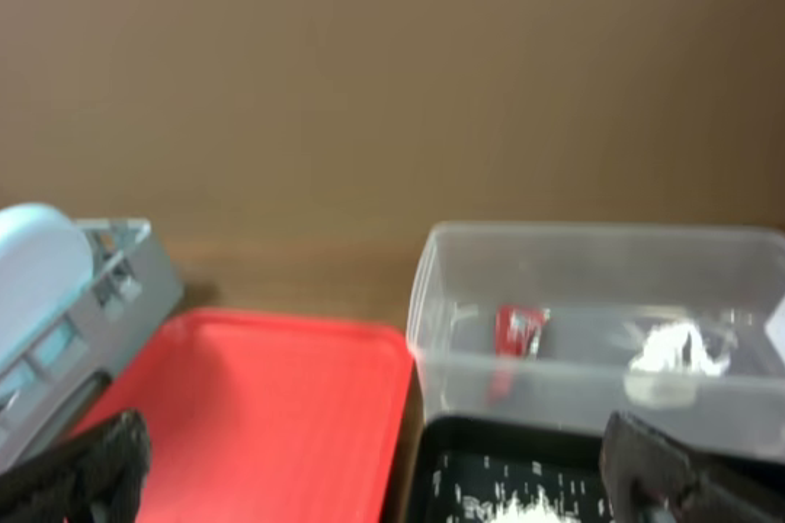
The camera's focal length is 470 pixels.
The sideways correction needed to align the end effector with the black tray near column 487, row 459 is 9 centimeters to the right.
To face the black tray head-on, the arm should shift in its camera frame down.
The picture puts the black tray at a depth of 37 centimeters.
